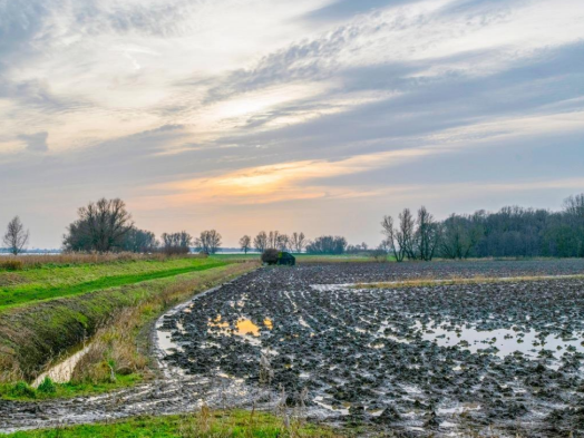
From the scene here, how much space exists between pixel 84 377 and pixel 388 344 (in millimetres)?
10027

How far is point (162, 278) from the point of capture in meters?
52.1

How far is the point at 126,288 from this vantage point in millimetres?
37075

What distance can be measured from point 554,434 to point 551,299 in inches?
1092

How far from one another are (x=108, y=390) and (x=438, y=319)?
17.4 metres

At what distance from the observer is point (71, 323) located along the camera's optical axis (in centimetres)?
2413

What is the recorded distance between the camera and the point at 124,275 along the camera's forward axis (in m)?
51.1

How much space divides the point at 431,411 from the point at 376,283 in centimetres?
4015

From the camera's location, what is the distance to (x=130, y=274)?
54091 mm

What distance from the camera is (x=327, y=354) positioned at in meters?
17.7

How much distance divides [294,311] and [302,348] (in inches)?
462

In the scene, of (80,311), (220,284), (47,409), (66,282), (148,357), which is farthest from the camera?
(220,284)

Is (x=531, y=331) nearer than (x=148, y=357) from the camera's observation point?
No

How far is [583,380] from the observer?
13.4 m

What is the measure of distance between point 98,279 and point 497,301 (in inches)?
1172

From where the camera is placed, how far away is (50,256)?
46.9 m

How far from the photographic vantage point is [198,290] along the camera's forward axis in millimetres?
45411

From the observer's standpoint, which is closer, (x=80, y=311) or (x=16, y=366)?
(x=16, y=366)

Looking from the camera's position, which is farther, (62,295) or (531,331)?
(62,295)

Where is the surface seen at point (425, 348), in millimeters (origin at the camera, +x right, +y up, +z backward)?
(4561, -4430, -18593)

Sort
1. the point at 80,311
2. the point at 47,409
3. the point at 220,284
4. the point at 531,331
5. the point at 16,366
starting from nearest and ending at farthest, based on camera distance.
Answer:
the point at 47,409 → the point at 16,366 → the point at 531,331 → the point at 80,311 → the point at 220,284

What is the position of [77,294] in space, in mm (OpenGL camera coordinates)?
(-11592, -4109, -30171)

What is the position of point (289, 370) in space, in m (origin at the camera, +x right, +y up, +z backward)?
(-0.07, -4.25, -15.38)
